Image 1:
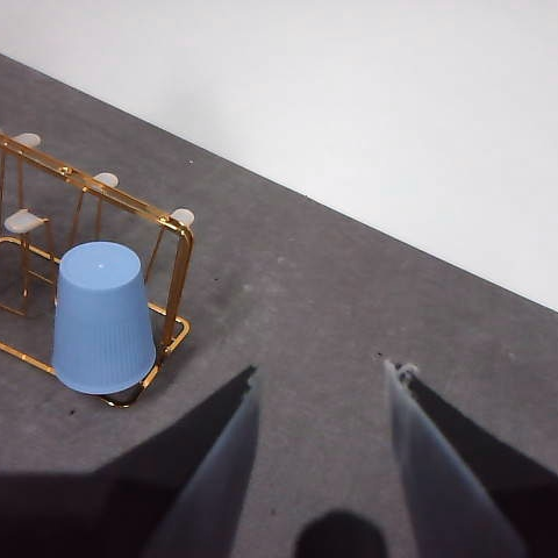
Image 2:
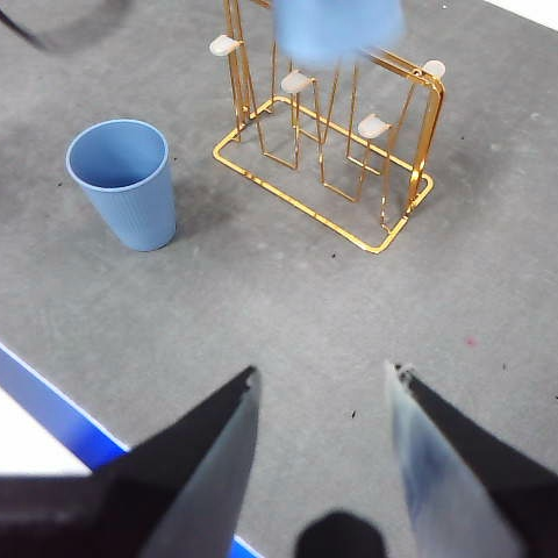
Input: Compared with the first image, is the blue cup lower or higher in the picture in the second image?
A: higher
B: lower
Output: A
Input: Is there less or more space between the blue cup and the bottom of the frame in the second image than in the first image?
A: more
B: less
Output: A
